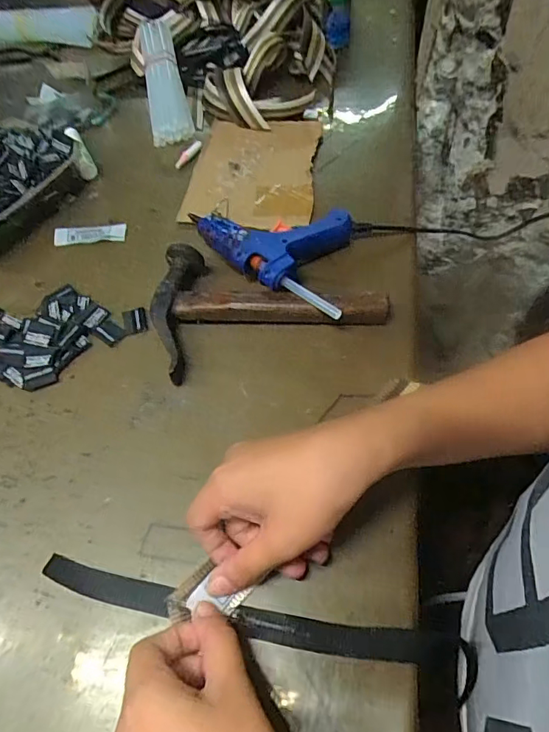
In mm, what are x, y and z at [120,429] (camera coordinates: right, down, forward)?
(-111, 46, 345)

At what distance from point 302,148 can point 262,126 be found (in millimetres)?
59

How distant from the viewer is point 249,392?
35.6cm

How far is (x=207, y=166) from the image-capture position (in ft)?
1.654

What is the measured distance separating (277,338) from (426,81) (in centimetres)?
35.5

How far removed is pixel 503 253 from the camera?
23.19 inches

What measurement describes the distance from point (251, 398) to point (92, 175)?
0.323 metres

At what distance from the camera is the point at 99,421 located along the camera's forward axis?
1.145ft

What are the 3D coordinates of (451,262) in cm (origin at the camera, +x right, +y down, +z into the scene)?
(22.8, -13.2, 61.9)

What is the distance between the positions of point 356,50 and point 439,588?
2.313 feet

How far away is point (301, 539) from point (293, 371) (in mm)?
149

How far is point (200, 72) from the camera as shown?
1.983 feet

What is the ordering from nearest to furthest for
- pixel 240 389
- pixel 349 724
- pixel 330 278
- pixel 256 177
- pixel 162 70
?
pixel 349 724 < pixel 240 389 < pixel 330 278 < pixel 256 177 < pixel 162 70

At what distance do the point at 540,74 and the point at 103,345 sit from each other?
0.440 meters

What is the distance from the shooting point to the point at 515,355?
0.301 metres

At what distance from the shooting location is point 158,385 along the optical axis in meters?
0.364

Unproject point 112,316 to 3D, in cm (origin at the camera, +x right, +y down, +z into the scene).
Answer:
(-13.6, -4.2, 40.3)

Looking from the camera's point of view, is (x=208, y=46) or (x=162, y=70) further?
(x=208, y=46)

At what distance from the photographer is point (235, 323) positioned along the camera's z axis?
391 mm

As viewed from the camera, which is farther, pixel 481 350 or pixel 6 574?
pixel 481 350

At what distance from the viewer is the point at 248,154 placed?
50.8 centimetres

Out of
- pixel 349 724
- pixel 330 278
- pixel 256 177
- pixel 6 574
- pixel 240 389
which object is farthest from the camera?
pixel 256 177

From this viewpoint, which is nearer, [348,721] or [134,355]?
[348,721]
